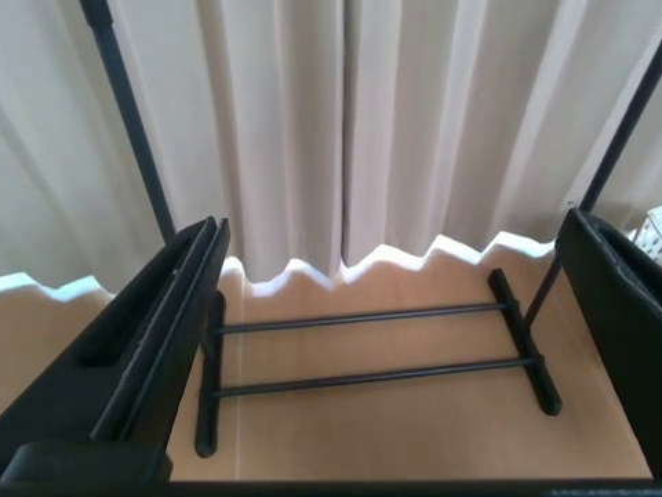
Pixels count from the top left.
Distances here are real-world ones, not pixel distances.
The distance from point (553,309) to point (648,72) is 71.6cm.
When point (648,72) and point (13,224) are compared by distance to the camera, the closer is point (648,72).
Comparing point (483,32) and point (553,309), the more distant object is point (553,309).
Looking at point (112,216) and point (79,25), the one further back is point (112,216).
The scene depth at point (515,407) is 100.4cm.
